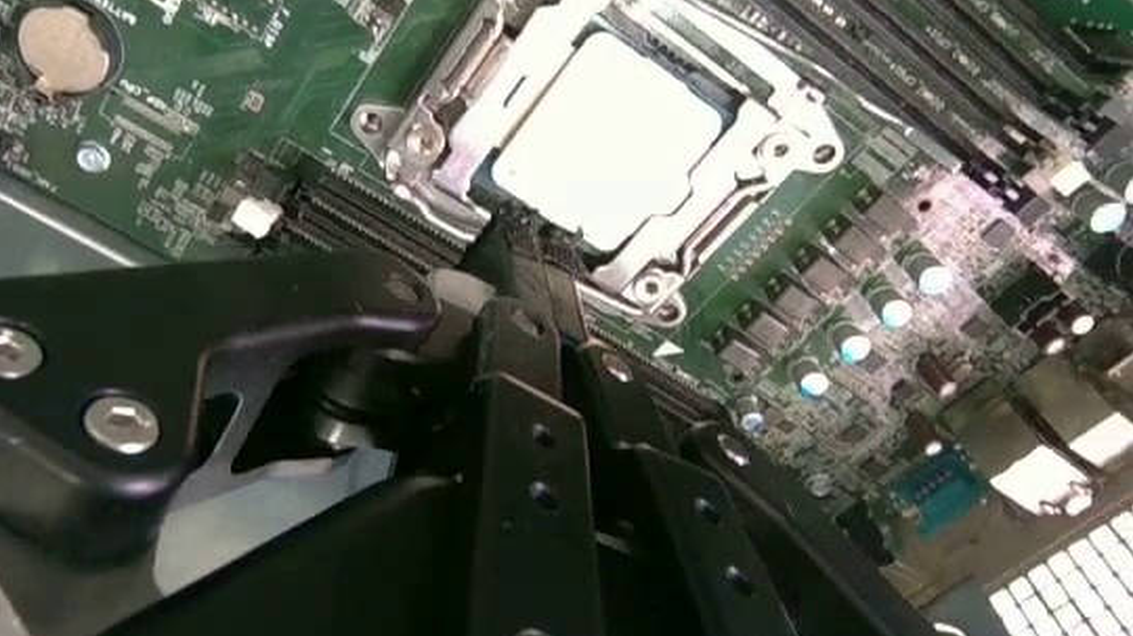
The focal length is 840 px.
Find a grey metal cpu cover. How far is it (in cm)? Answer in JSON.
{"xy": [752, 160], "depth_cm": 19.9}
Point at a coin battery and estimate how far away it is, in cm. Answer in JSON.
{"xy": [63, 49], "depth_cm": 18.4}
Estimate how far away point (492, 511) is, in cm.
7.7
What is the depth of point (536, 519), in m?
0.079
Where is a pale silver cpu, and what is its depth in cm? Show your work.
Location: (603, 129)
Opposite edges: (560, 222), (663, 69)
Apparent size = sqrt((663 - 560)^2 + (222 - 69)^2) = 184 px
True size ≈ 4.2 cm
Depth = focal length * true size / apparent size = 840 * 4.2 / 184 = 19.2 cm
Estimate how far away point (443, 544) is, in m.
0.079
